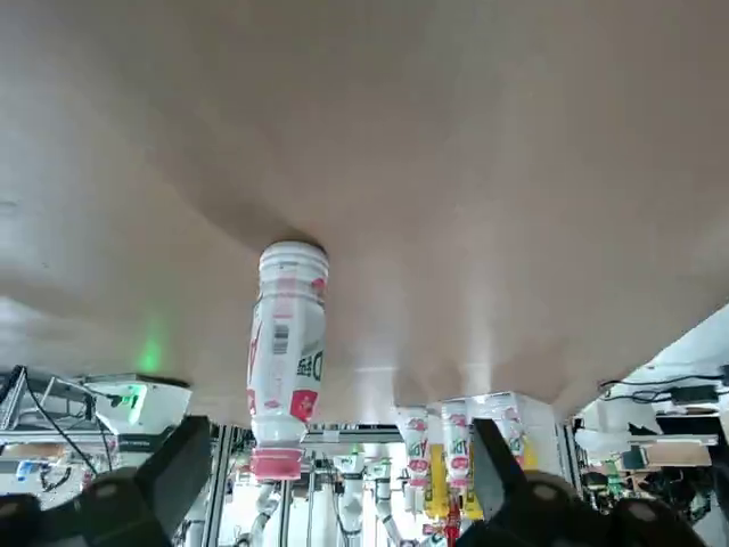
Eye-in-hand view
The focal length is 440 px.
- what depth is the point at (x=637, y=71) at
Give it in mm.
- Approximately 240 millimetres.
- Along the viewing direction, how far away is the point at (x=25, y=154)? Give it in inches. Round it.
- Approximately 12 inches.
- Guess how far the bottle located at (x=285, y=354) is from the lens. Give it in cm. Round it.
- Approximately 36 centimetres.
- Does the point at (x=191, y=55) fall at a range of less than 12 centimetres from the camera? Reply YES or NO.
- NO.
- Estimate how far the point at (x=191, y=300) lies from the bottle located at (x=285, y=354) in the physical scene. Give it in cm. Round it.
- Approximately 24 centimetres.
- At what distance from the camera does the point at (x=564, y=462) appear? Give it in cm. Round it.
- Approximately 134 centimetres.
